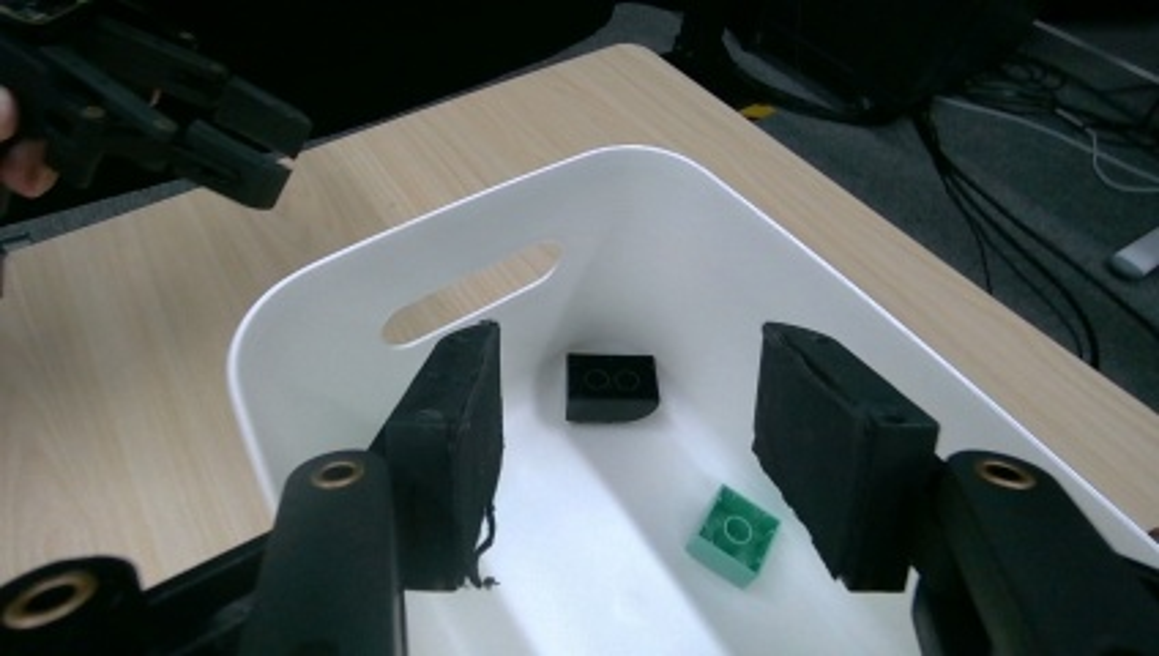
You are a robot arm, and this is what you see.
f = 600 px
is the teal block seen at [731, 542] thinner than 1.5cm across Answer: no
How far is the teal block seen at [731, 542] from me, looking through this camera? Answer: 26.8cm
